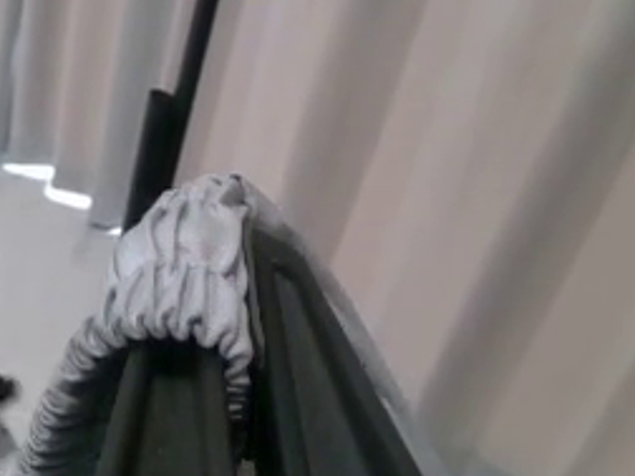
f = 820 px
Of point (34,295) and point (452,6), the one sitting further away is point (34,295).
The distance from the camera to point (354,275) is 164 cm.
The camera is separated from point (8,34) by 203 cm.
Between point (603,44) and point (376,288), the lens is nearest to point (603,44).
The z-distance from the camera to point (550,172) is 132 cm.
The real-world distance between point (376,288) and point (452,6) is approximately 53 cm.
